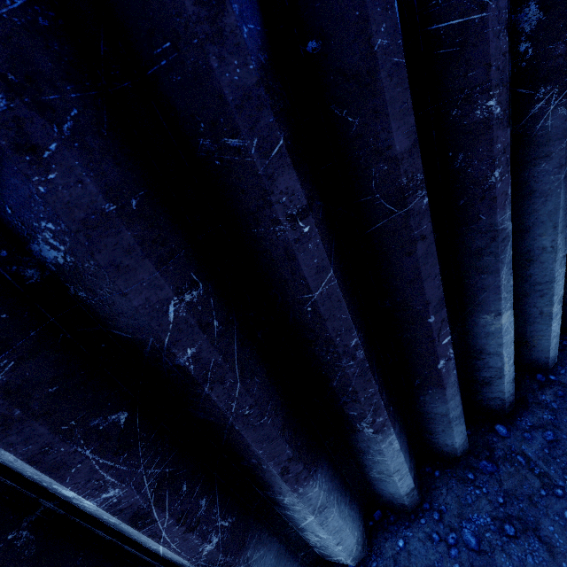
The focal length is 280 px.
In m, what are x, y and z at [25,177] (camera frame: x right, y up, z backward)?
(-0.58, 0.24, -0.63)

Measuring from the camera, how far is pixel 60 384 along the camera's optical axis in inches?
33.5

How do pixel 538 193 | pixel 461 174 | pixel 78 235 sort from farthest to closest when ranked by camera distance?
1. pixel 538 193
2. pixel 461 174
3. pixel 78 235

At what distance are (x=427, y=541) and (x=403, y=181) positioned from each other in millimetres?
2207

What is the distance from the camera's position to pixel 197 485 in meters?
1.22

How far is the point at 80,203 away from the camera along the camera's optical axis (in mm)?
681

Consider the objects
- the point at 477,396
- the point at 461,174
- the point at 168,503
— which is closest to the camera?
the point at 168,503

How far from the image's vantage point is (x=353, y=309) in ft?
4.01

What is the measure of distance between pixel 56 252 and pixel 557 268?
251cm

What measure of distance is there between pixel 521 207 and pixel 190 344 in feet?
6.20

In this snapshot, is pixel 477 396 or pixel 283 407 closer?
pixel 283 407

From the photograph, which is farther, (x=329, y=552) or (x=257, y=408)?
(x=329, y=552)

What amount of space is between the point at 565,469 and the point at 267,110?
8.81ft

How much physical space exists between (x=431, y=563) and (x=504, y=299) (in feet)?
5.44

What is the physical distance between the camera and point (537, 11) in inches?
46.3

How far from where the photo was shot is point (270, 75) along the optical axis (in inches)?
32.4

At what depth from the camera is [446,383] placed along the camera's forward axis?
64.0 inches

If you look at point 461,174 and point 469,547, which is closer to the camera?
point 461,174

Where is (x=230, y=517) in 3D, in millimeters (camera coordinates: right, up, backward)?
(-252, -1120, -1355)

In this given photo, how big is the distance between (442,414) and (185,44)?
7.10 ft

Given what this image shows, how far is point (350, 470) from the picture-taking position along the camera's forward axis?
1.75 m

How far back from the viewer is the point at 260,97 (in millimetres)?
771

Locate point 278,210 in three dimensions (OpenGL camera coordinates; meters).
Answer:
(-0.02, 0.23, -0.89)
